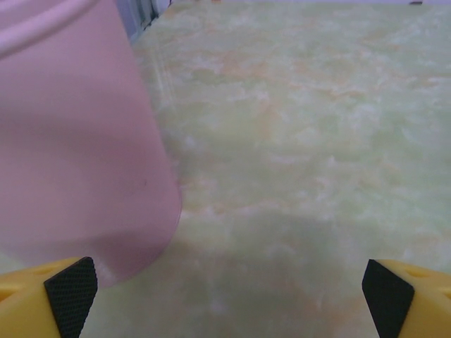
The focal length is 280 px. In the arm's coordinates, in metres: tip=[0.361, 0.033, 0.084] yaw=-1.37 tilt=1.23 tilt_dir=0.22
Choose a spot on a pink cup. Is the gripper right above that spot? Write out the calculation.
Pink cup: pixel (77, 141)
Going straight down, the gripper lands at: (236, 311)
Offset right in the picture ≈ -0.051 m
Offset up in the picture ≈ 0.029 m
Picture right, in the arm's axes = (cos(yaw), sin(yaw)) = (cos(-1.37), sin(-1.37)) = (0.199, -0.980)
Picture up, in the arm's axes = (-sin(yaw), cos(yaw)) = (0.980, 0.199)
Move = offset right × picture right + offset up × picture up = -0.051 × (0.199, -0.980) + 0.029 × (0.980, 0.199) = (0.018, 0.056) m
Target = tip + move = (0.361, 0.033) + (0.018, 0.056) = (0.379, 0.089) m
Distance to move = √(0.018² + 0.056²) = 0.059 m
Lined up (within 0.02 m)? 0.059 ≥ 0.02, so no
